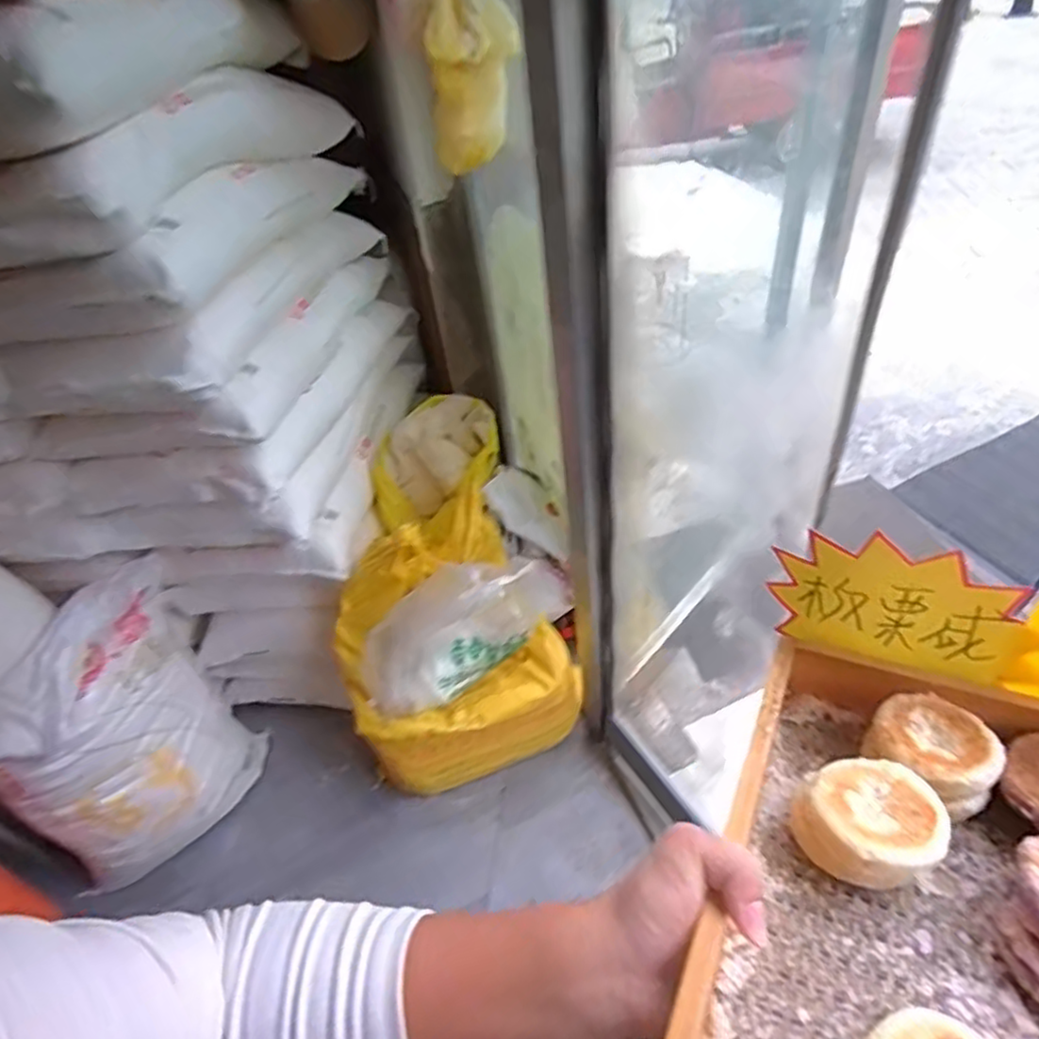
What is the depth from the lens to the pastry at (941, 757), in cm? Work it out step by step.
Opposite edges: (877, 707), (994, 785)
Real size across the line of sight ≈ 7.6 cm
Size in pixels = √((994 - 877)² + (785 - 707)²) = 141 px
Focal length ≈ 670 px
Distance = focal length · real size / size in pixels = 670 · 7.6 / 141 = 36.1 cm
